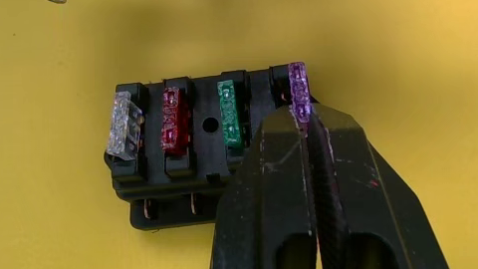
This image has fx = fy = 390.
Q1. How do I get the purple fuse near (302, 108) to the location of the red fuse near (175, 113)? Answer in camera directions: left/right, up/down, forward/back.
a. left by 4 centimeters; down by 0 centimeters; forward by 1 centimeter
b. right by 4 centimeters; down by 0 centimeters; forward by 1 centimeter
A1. a

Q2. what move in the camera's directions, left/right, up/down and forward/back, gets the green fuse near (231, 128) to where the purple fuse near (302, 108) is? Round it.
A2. Right by 2 centimeters; up by 1 centimeter; back by 1 centimeter.

